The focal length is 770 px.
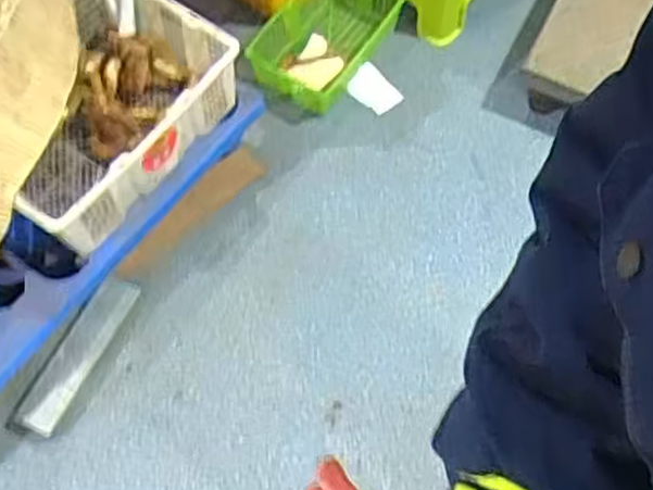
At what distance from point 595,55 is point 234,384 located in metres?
0.936

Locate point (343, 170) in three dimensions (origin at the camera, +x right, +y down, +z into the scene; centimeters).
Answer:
(3.7, -15.1, 157.5)

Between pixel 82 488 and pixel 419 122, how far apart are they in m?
0.954

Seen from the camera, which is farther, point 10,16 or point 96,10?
point 96,10

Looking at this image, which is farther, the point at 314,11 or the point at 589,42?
the point at 314,11

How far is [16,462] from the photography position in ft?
4.427

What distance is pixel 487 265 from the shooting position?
58.60 inches

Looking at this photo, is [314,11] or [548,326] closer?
[548,326]

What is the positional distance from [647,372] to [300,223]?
1.278 meters

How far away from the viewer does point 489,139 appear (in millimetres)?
1621

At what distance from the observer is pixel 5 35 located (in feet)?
4.244

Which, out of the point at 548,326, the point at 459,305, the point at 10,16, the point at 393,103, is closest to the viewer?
the point at 548,326

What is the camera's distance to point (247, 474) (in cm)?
133.7

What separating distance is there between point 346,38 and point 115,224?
66.9 centimetres

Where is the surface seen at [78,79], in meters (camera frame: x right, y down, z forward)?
(-0.464, -0.310, 1.493)

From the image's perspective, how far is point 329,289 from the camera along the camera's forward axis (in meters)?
1.467

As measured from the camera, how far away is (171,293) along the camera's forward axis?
4.885ft

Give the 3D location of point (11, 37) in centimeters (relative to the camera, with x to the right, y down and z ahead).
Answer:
(-51.3, -33.8, 130.5)

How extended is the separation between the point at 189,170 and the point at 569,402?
1162mm

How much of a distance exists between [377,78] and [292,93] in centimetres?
18.0

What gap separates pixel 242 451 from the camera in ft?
4.438

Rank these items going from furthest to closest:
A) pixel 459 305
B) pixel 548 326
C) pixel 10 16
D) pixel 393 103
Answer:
pixel 393 103 > pixel 459 305 > pixel 10 16 > pixel 548 326

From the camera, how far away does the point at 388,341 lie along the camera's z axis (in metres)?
1.418
